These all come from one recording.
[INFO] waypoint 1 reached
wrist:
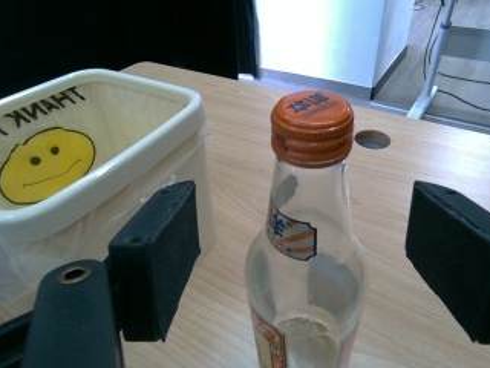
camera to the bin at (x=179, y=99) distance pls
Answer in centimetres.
The bin at (x=179, y=99) sits about 27.0 centimetres away.
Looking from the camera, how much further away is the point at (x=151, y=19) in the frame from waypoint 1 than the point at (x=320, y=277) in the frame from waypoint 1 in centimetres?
Close to 146.1 centimetres.
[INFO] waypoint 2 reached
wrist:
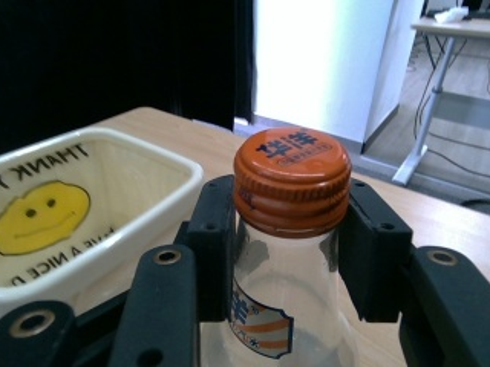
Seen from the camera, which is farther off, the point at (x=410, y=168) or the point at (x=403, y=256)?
The point at (x=410, y=168) lies farther out.
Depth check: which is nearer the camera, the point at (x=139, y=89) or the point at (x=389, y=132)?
I'd say the point at (x=139, y=89).
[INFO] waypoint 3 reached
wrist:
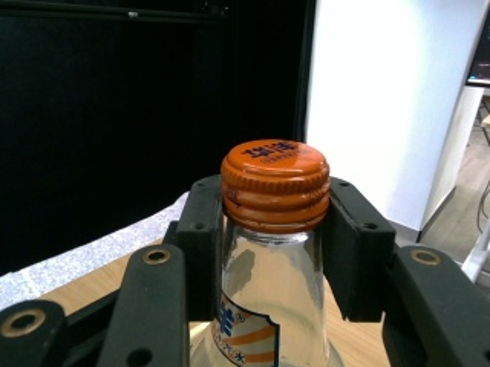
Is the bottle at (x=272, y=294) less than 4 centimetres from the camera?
Nope.
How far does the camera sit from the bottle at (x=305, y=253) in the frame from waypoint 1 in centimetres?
13.0 centimetres from the camera.
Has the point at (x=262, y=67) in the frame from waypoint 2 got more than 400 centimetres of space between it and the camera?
Nope.
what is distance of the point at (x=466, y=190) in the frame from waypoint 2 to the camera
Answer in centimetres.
It's about 158.2 centimetres away.
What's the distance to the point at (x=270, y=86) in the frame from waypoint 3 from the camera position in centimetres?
Approximately 147.5 centimetres.
